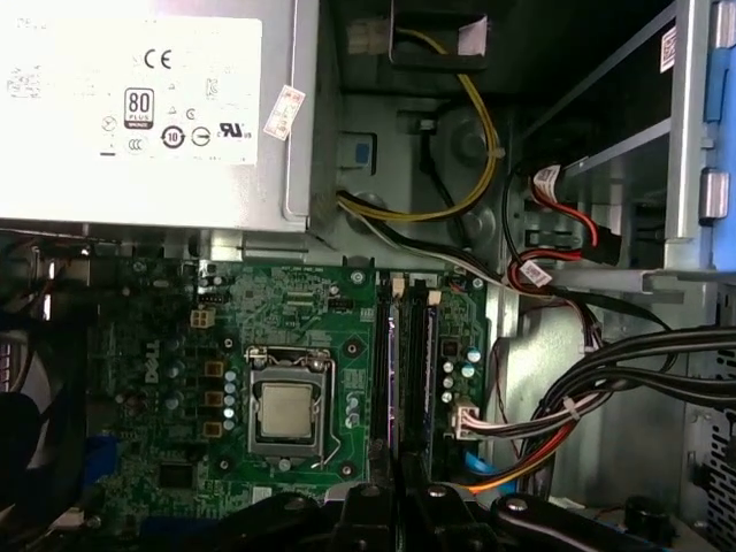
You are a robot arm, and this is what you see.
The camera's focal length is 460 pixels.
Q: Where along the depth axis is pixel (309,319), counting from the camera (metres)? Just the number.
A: 0.275
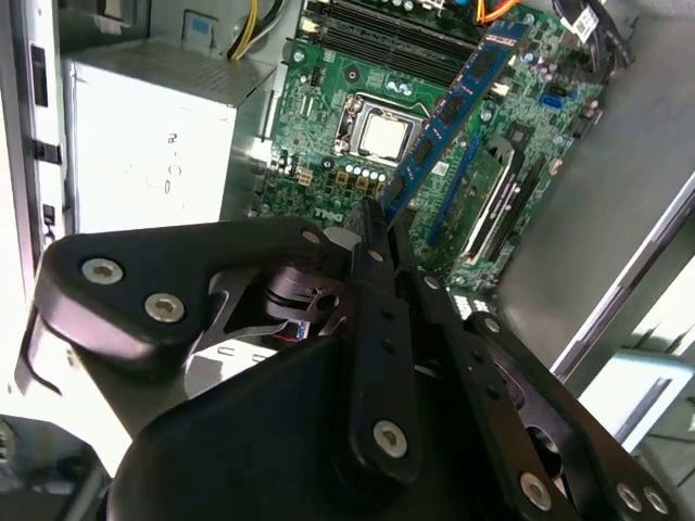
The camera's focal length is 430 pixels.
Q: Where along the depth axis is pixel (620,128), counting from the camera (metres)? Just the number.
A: 0.310
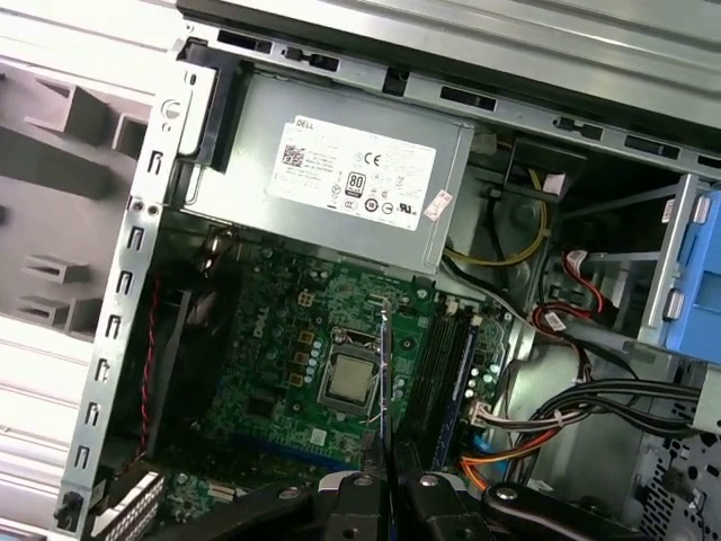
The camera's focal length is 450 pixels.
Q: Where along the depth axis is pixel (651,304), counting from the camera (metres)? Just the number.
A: 0.216
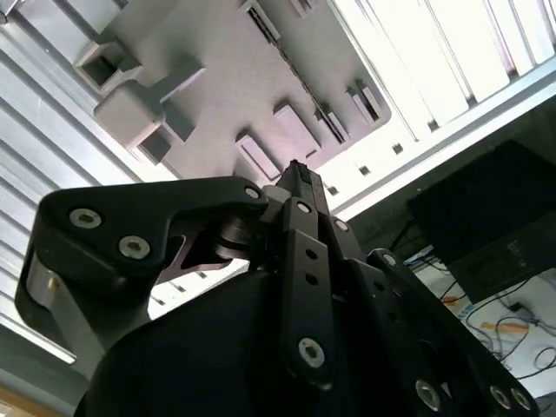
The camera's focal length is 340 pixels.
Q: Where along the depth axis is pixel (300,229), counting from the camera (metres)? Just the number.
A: 0.105
